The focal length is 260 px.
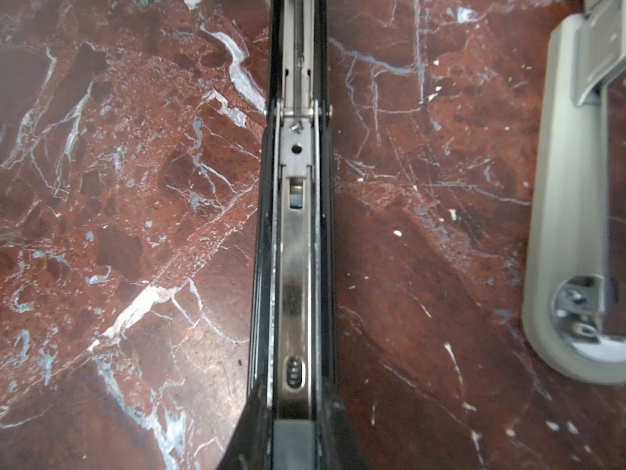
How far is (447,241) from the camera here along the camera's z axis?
126mm

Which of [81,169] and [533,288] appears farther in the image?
[81,169]

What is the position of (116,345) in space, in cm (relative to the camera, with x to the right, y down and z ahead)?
(-10.0, 5.3, 12.6)

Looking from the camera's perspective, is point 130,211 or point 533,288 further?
point 130,211

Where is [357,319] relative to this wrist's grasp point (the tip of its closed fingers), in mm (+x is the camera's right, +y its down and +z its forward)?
(28, -16, 26)

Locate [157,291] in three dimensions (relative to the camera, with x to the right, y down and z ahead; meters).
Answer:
(-0.082, 0.027, 0.131)

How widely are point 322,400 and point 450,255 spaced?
0.278ft

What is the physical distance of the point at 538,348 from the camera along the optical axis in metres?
0.110

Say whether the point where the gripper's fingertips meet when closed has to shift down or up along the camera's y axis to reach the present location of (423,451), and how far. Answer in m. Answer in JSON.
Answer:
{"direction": "down", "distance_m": 0.027}

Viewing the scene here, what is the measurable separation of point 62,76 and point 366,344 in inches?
10.42

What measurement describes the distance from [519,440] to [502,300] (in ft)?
0.156

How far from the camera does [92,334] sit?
0.421 feet

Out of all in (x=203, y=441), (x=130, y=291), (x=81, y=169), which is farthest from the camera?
(x=81, y=169)

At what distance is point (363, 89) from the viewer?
0.493ft

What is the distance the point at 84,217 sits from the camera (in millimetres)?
147

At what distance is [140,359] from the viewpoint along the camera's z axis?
123 mm

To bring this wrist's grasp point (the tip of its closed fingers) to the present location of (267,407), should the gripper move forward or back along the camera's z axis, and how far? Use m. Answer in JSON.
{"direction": "back", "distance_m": 0.023}

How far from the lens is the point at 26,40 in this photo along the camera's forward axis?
0.636ft

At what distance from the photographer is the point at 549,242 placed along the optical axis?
0.116 metres

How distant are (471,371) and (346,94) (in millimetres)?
138

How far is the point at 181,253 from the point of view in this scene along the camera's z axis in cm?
13.5

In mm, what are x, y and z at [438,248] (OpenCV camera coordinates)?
(55, 6, 125)

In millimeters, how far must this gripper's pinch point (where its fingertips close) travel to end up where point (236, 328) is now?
41

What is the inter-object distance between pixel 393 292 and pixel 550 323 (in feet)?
0.183

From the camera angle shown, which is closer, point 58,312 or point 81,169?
point 58,312

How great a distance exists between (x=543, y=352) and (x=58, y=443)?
216mm

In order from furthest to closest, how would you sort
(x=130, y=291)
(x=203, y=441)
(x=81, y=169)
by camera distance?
(x=81, y=169) → (x=130, y=291) → (x=203, y=441)
